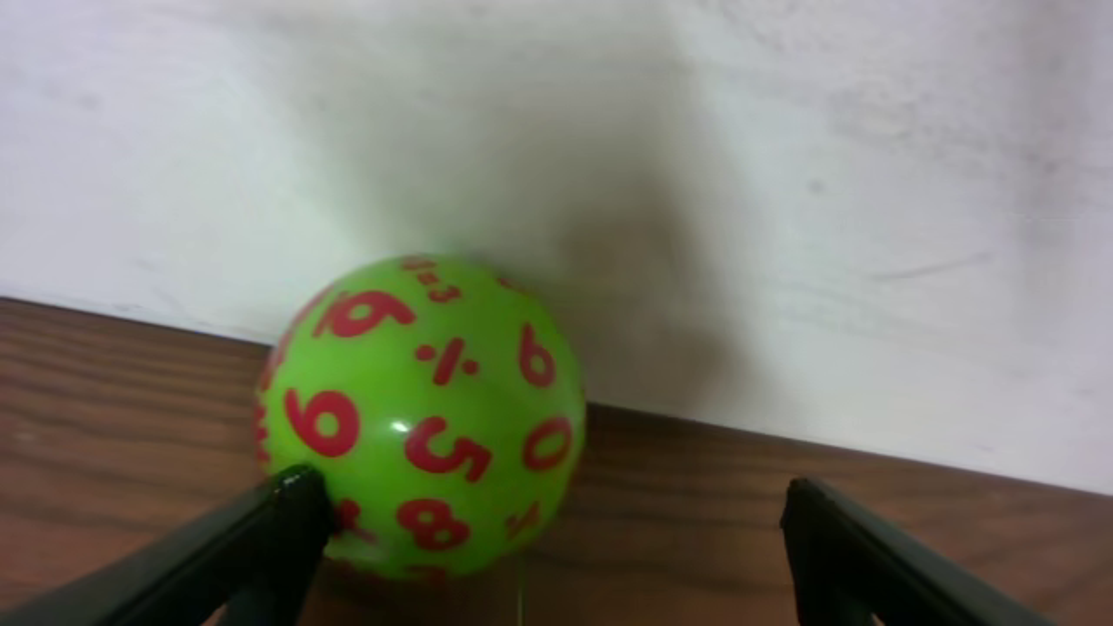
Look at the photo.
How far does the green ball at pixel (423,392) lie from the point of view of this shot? 92 millimeters.
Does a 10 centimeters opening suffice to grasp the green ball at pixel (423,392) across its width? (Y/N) Y.
